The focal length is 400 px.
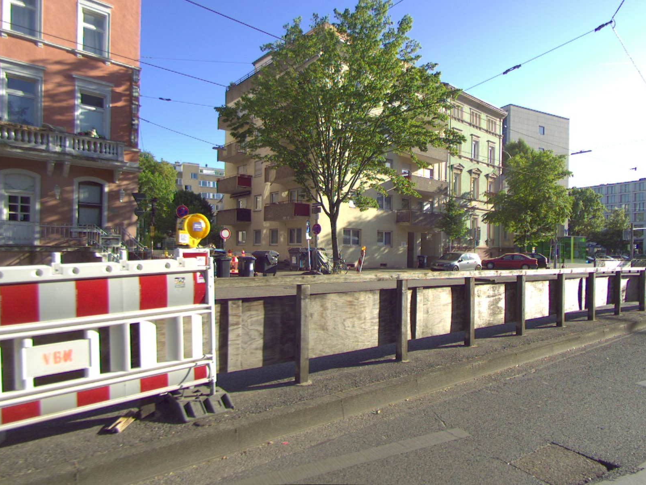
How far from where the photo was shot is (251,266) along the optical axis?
69.6ft

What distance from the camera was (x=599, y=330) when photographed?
706 centimetres

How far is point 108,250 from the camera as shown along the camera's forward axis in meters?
15.7

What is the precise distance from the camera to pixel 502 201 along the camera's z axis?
36164 millimetres

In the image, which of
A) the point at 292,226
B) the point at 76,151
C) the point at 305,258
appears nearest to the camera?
the point at 76,151

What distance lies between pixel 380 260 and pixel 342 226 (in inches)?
188

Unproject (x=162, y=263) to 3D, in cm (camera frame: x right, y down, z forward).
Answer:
(-923, 118, 2290)

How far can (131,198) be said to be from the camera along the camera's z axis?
62.0 feet

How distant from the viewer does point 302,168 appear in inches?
894

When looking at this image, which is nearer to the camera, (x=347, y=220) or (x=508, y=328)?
(x=508, y=328)

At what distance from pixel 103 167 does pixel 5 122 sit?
382 centimetres

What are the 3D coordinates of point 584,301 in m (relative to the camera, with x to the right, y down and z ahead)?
(5.38, 1.16, 8.19)

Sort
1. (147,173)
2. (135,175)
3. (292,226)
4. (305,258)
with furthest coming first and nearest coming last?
(147,173) → (292,226) → (305,258) → (135,175)

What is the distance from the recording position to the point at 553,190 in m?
36.5

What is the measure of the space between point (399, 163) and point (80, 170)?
23.2m

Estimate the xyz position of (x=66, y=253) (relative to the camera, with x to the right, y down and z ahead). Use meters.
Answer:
(-10.34, 0.42, 15.94)

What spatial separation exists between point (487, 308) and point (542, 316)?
2704 millimetres

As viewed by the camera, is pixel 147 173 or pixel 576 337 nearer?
pixel 576 337

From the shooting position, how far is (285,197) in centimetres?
2722

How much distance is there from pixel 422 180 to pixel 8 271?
27.2m

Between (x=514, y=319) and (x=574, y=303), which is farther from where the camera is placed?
(x=574, y=303)

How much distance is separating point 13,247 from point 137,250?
14.0 feet

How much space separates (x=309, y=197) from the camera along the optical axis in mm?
22831
